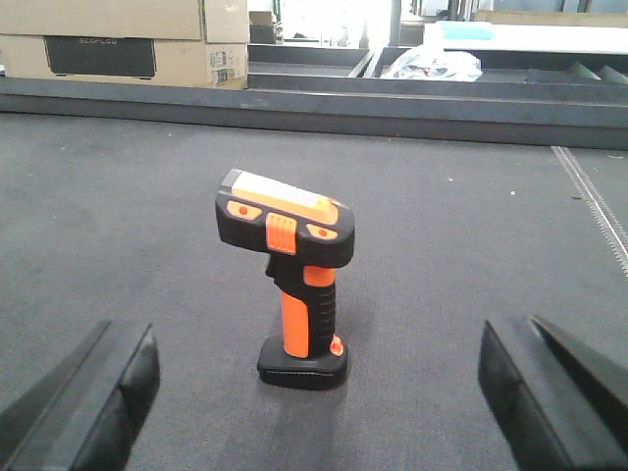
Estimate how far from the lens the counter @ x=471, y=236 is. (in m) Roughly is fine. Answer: I'd say 0.64m.
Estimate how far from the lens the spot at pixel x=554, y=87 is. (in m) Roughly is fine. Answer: I'd say 1.11m.
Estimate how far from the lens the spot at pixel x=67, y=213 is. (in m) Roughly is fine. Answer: I'd say 0.70m.
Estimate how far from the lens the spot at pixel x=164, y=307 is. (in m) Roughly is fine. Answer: I'd say 0.52m.
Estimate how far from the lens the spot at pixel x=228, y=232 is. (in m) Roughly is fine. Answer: I'd say 0.34m.
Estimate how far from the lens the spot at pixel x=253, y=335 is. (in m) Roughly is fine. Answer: I'd say 0.48m.
